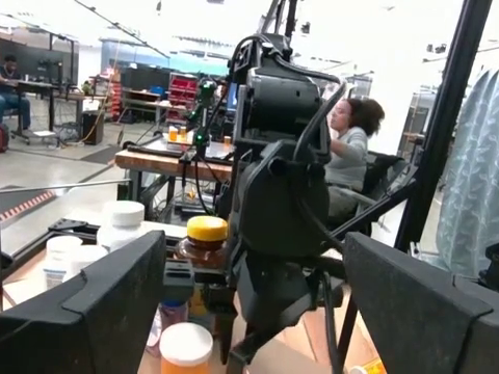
Q1. How far are the fingers' ends from the white bottle at x=119, y=232?
A1. 35 cm

